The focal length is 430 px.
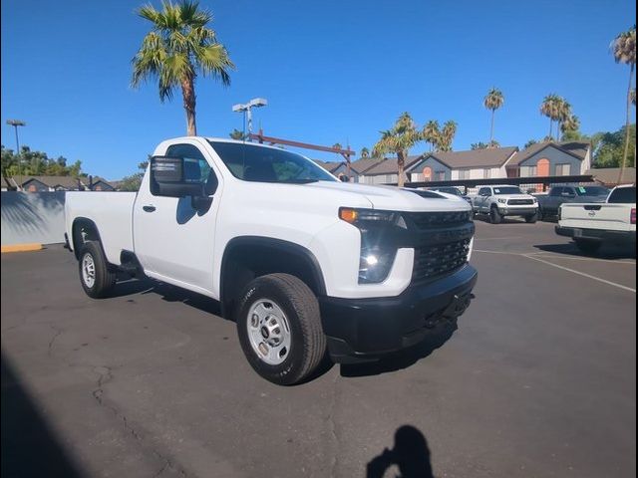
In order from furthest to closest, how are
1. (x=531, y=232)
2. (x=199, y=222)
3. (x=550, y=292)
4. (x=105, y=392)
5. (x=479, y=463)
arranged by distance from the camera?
1. (x=531, y=232)
2. (x=550, y=292)
3. (x=199, y=222)
4. (x=105, y=392)
5. (x=479, y=463)

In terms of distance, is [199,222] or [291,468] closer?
[291,468]

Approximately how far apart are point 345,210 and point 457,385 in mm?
1676

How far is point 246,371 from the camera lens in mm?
3727

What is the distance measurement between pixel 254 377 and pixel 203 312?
6.65 ft

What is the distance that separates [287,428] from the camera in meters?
2.86

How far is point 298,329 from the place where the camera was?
122 inches

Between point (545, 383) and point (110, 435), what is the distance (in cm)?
258

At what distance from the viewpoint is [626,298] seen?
1285mm

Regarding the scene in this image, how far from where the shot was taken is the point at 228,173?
3.94 m

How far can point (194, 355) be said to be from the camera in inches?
161

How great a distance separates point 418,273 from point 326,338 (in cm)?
80

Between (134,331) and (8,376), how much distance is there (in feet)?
12.1

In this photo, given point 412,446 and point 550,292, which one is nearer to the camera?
point 412,446

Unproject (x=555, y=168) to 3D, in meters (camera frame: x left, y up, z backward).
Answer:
(-26.63, 7.90, -48.53)

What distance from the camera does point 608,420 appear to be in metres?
1.35

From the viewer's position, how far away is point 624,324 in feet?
4.55

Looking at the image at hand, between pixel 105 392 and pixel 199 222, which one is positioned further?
pixel 199 222

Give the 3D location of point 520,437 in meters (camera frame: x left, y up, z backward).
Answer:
(-1.14, -1.12, -2.44)

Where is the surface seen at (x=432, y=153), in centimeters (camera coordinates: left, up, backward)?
(-1582, 1191, -6031)

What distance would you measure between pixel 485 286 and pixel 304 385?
13.6 feet

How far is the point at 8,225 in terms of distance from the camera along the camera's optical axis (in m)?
1.41

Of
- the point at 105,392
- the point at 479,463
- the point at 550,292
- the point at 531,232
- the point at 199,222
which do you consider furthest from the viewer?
the point at 531,232
